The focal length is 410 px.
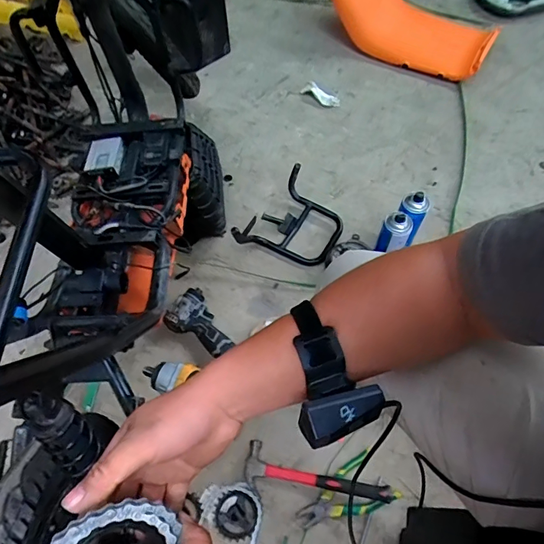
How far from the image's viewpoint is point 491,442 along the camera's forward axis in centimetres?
39.9

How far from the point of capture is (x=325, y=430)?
32.0cm

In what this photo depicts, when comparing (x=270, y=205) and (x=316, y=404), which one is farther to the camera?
(x=270, y=205)

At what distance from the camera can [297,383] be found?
34.6 cm

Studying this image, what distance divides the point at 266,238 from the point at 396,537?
2.184 ft

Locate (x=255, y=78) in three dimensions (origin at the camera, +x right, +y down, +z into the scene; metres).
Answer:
(-0.045, -0.536, 1.146)

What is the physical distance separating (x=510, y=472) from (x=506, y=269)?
0.230 m

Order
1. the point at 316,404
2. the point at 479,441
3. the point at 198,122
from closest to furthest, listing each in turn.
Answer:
the point at 316,404, the point at 479,441, the point at 198,122

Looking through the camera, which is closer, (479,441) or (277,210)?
(479,441)

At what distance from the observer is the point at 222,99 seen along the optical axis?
3.757ft

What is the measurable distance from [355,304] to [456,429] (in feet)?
0.590

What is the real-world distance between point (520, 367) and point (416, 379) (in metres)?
0.095

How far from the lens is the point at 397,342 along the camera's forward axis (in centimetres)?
35.1

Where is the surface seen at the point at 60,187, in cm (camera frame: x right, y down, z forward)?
(-55.4, -22.2, 108.2)

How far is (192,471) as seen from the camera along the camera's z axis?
0.360 metres

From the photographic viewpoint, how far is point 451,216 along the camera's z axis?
1034mm

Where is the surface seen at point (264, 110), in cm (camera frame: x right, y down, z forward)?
(-2.0, -43.5, 111.4)

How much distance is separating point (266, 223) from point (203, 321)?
28.6 centimetres

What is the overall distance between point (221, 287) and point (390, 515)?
0.579 metres

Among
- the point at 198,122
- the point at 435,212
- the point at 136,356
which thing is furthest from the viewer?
the point at 198,122

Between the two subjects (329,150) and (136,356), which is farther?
(329,150)

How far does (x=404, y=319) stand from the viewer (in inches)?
13.50

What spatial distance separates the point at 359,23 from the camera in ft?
3.306
